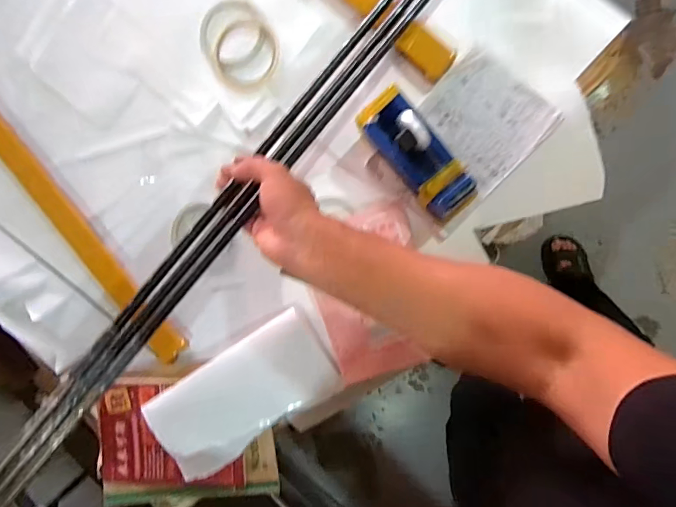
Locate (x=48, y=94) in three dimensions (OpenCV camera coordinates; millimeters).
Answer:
(-446, -245, 660)

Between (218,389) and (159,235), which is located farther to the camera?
(159,235)

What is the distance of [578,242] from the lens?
140.1 centimetres

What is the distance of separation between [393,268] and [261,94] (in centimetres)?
35.0

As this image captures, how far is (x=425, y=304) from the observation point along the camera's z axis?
1.190 ft

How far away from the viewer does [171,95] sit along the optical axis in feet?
2.00

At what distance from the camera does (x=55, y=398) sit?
475 millimetres

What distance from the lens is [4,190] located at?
0.73 meters

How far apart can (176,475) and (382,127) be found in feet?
1.75

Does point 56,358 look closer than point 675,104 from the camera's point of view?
Yes

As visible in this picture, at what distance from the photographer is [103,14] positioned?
0.63 metres

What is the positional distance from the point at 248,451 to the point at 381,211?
1.174 ft

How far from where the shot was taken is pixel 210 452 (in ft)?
1.83

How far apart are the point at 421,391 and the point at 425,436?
0.581ft

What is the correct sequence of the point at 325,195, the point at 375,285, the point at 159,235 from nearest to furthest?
the point at 375,285, the point at 325,195, the point at 159,235

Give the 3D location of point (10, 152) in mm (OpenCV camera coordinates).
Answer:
(-502, -155, 656)

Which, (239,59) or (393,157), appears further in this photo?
(239,59)

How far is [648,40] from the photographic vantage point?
57.69 inches

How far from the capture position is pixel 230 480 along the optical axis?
56.6cm

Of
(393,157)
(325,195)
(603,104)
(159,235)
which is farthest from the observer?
(603,104)

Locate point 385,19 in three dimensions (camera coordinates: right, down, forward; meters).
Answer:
(0.056, -0.274, 0.501)

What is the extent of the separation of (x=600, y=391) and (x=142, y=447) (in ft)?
1.87

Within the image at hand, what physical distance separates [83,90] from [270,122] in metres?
0.31
